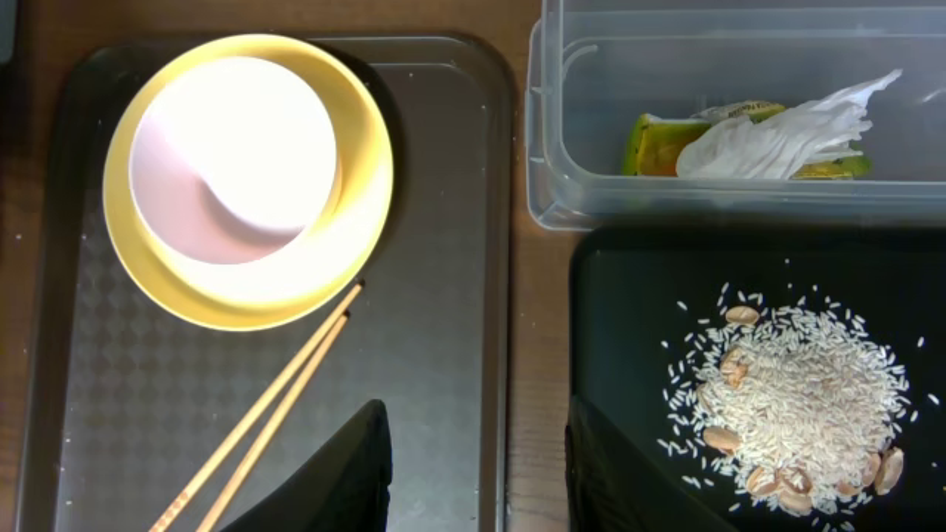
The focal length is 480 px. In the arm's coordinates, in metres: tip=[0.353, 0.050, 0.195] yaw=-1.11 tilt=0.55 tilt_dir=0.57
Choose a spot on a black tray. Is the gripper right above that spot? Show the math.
Black tray: at (150, 382)
Where the gripper would land: (491, 360)
Offset right in the picture: about -0.221 m
Offset up in the picture: about -0.018 m
Picture right, in the arm's axes = (cos(yaw), sin(yaw)) = (cos(-1.11), sin(-1.11)) = (0.445, -0.896)
Picture up, in the arm's axes = (-sin(yaw), cos(yaw)) = (0.896, 0.445)
Move = offset right * picture right + offset up * picture up = -0.221 * (0.445, -0.896) + (-0.018) * (0.896, 0.445) = (-0.114, 0.190) m
New position = tip + move = (0.353, 0.050) + (-0.114, 0.190) = (0.239, 0.240) m
Distance to move = sqrt((-0.114)^2 + 0.190^2) = 0.222 m
Lined up (within 0.02 m)? 0.222 >= 0.02, so no
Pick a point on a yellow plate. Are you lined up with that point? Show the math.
Yellow plate: at (340, 250)
Where the gripper would land: (491, 360)
Offset right in the picture: about -0.094 m
Offset up in the picture: about 0.068 m
Picture right, in the arm's axes = (cos(yaw), sin(yaw)) = (cos(-1.11), sin(-1.11)) = (0.445, -0.896)
Picture up, in the arm's axes = (-sin(yaw), cos(yaw)) = (0.896, 0.445)
Move = offset right * picture right + offset up * picture up = -0.094 * (0.445, -0.896) + 0.068 * (0.896, 0.445) = (0.019, 0.114) m
New position = tip + move = (0.353, 0.050) + (0.019, 0.114) = (0.372, 0.164) m
Distance to move = sqrt(0.019^2 + 0.114^2) = 0.116 m
Lined up (within 0.02 m)? 0.116 >= 0.02, so no
